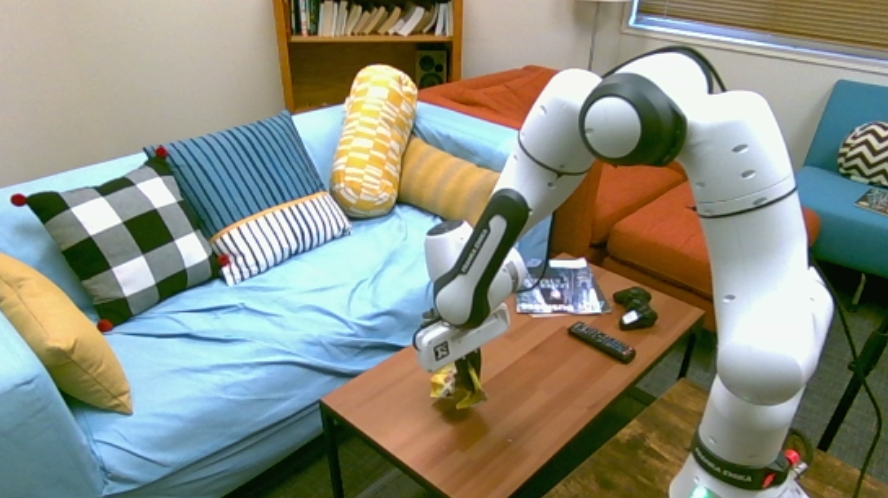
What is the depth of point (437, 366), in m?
1.18
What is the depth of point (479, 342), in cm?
121.7
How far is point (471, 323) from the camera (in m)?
1.01
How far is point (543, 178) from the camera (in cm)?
88.0
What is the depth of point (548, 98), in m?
0.84
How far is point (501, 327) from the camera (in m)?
1.24
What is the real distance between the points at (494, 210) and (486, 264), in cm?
8.3
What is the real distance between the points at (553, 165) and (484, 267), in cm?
17.8
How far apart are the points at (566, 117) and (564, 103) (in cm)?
1.8
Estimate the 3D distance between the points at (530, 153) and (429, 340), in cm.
40.1
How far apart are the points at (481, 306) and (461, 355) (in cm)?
23.2
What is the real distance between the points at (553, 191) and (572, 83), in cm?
14.1
